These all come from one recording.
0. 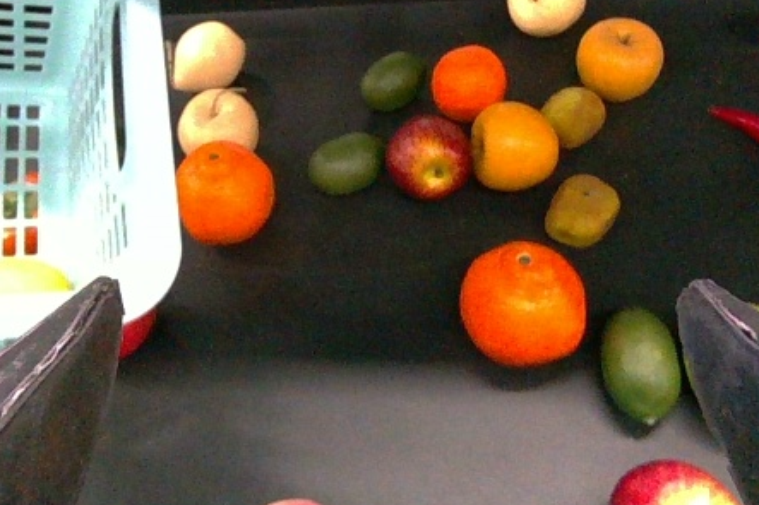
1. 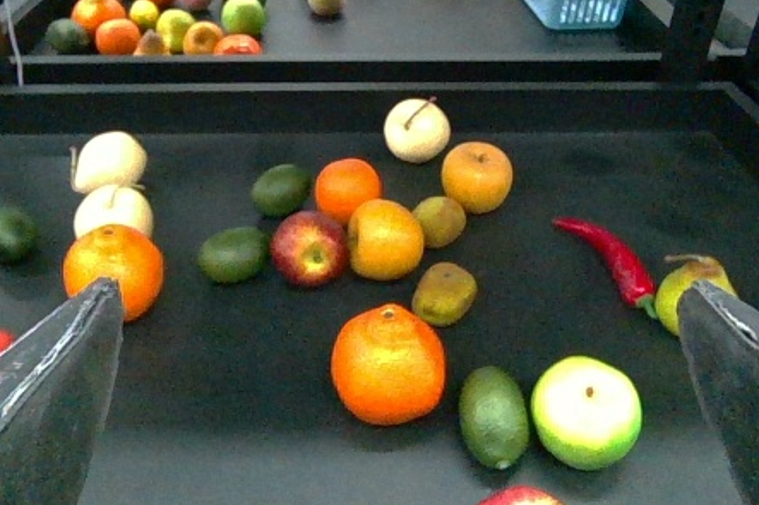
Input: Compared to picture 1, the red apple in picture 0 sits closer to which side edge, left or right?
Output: Right
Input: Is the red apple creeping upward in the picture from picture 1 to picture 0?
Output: Yes
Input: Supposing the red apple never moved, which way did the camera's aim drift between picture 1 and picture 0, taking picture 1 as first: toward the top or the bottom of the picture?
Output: The bottom
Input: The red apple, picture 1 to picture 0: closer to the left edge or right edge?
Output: Right edge
